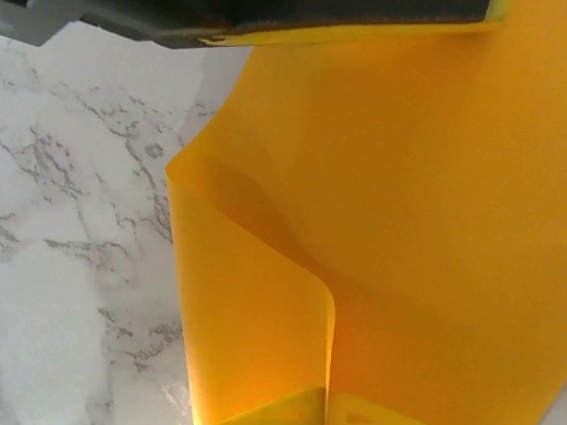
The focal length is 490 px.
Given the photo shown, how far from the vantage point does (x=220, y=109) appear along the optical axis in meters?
0.127

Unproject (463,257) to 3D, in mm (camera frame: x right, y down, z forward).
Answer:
(36, 9, 95)

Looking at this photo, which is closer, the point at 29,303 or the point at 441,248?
the point at 441,248

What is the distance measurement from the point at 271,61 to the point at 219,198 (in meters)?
0.036

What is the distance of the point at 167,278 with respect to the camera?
123mm

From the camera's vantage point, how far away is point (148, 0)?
53mm

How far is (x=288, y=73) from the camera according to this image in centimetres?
11.9

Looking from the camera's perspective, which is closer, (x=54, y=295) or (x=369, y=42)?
(x=369, y=42)

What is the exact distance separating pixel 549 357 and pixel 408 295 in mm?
29

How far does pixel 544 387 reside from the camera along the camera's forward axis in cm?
8.5

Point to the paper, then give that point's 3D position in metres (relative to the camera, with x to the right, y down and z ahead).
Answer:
(299, 300), at (0.004, 0.020, 0.107)

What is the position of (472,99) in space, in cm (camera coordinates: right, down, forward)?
(4.0, -2.4, 10.0)

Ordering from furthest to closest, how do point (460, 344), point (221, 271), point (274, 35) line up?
1. point (221, 271)
2. point (460, 344)
3. point (274, 35)

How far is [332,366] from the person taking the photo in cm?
10.1

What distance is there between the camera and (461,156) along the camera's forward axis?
3.90 inches

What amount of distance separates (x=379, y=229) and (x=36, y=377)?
100mm

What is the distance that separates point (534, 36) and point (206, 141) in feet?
0.257

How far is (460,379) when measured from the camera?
91 millimetres
